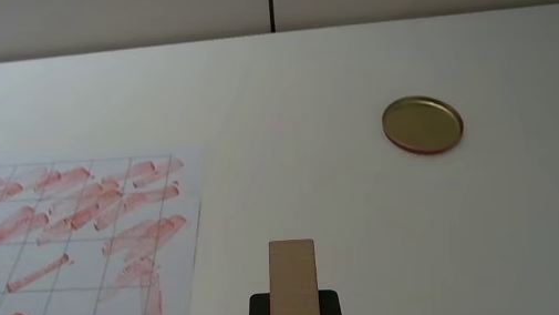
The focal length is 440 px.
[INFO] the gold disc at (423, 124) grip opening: 67mm
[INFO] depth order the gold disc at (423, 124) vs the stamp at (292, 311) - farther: the gold disc
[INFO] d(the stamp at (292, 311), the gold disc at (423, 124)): 263mm
